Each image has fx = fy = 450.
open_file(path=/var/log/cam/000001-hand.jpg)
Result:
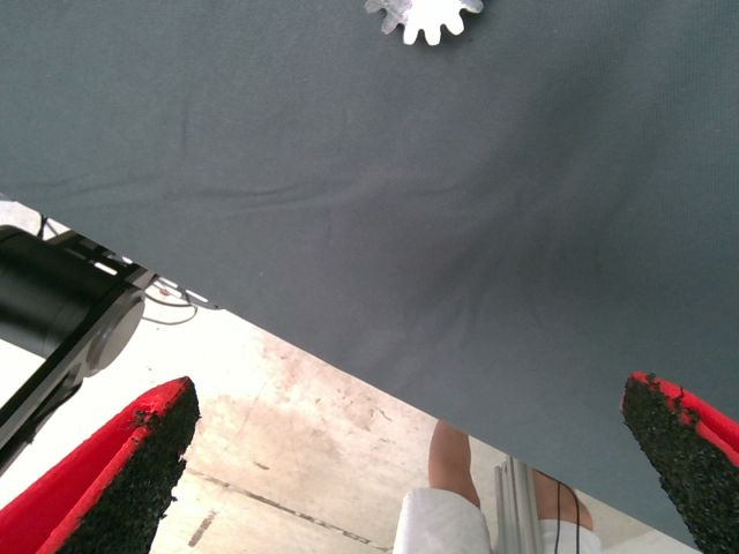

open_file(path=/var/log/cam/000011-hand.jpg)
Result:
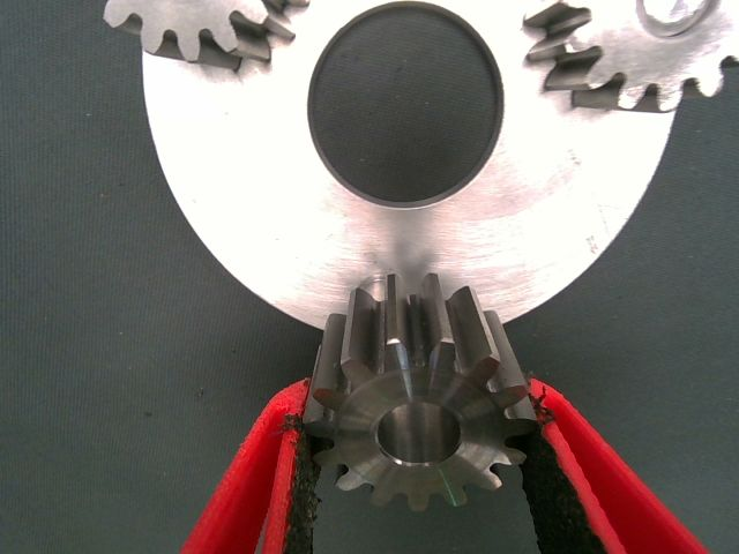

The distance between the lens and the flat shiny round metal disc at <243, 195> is 12.8 cm.
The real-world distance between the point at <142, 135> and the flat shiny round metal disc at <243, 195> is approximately 3.3 cm.
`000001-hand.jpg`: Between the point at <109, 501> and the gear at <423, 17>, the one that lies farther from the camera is the gear at <423, 17>.
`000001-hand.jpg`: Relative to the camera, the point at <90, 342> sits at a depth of 49.0 cm.
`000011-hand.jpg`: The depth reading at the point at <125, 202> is 13.5 cm.
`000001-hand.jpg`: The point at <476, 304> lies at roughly 23.2 cm from the camera.
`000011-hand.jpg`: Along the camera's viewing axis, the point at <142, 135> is 12.6 cm out.
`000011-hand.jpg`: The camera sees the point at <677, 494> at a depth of 17.5 cm.
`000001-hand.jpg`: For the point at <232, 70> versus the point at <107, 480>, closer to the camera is the point at <107, 480>.
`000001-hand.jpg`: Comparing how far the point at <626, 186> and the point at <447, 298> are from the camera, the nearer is the point at <626, 186>.
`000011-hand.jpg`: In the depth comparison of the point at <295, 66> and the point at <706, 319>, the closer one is the point at <295, 66>.
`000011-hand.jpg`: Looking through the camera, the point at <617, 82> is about 9.0 cm away.
